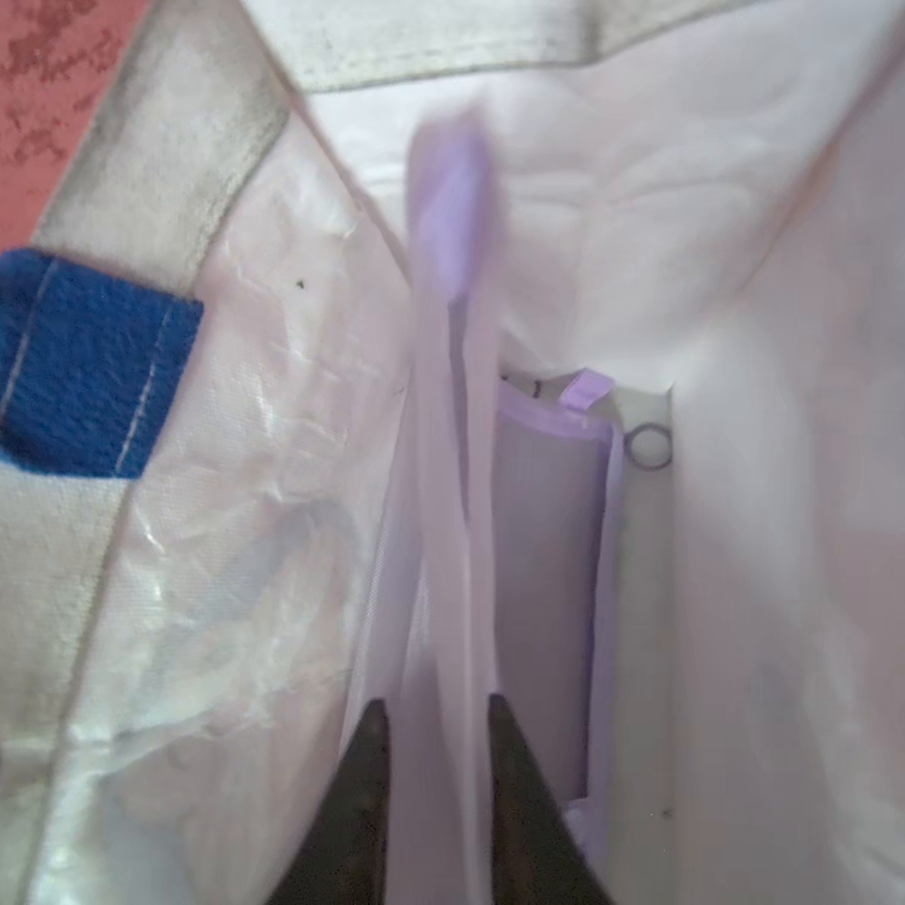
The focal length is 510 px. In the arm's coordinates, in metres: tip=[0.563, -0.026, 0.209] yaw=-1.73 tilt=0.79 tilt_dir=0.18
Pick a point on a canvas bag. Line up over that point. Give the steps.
Canvas bag: pixel (198, 157)
Going straight down, the gripper lands at: (542, 645)
Gap right in the picture ≈ -0.039 m
Gap up in the picture ≈ 0.104 m
Picture right, in the arm's axes = (cos(yaw), sin(yaw)) = (cos(-1.73), sin(-1.73)) = (-0.159, -0.987)
Picture up, in the arm's axes = (-sin(yaw), cos(yaw)) = (0.987, -0.159)
Move = gap right × picture right + gap up × picture up = -0.039 × (-0.159, -0.987) + 0.104 × (0.987, -0.159) = (0.109, 0.022) m
Goal = tip + move = (0.563, -0.026) + (0.109, 0.022) = (0.672, -0.004) m
Distance to move = √(0.109² + 0.022²) = 0.111 m
Lined up before the move (within 0.02 m)? 0.111 ≥ 0.02, so no
